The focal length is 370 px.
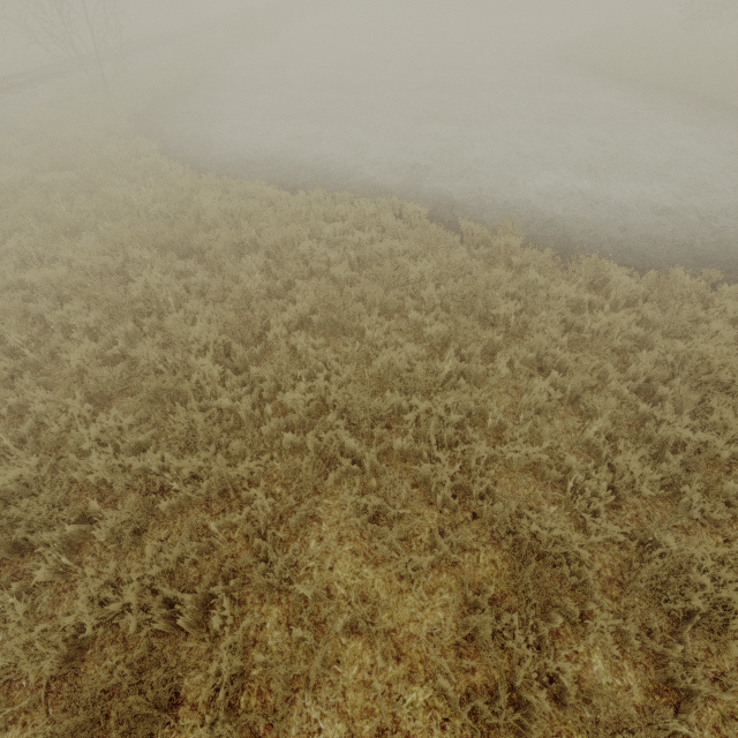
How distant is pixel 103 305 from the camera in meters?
5.57

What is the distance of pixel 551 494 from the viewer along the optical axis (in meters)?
4.08

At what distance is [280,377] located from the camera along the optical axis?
502cm

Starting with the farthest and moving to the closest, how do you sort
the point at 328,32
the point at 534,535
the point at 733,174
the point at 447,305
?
the point at 328,32 → the point at 733,174 → the point at 447,305 → the point at 534,535

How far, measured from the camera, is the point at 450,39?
29719 mm

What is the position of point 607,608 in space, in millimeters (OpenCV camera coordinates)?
(2116, 2126, 3279)

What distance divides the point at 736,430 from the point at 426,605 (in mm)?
3643

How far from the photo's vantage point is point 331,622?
130 inches

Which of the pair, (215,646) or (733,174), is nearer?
(215,646)

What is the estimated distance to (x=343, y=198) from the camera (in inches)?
360

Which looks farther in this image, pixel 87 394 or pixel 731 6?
pixel 731 6

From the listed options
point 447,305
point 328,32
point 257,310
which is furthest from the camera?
point 328,32

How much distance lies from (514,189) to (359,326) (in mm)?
7001

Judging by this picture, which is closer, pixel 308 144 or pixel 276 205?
pixel 276 205

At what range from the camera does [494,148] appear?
39.6 ft

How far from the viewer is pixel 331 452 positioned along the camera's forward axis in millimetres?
4012

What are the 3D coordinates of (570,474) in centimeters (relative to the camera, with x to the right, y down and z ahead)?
(217, 114, 398)

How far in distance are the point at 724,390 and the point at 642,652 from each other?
368 cm

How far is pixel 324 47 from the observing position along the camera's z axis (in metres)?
27.6

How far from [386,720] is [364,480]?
78.6 inches

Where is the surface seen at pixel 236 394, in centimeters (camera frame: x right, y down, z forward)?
(-173, 34, 483)
